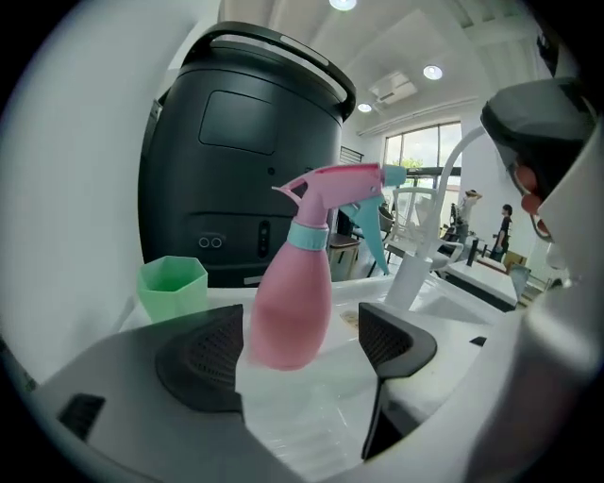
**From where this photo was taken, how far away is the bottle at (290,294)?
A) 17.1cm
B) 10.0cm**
B

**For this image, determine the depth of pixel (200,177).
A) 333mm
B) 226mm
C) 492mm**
B

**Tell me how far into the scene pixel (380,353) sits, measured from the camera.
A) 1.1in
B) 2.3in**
B

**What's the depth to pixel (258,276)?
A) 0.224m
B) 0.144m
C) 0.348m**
C

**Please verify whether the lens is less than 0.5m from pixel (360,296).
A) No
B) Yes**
B

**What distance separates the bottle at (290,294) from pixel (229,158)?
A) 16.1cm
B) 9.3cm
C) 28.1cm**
C

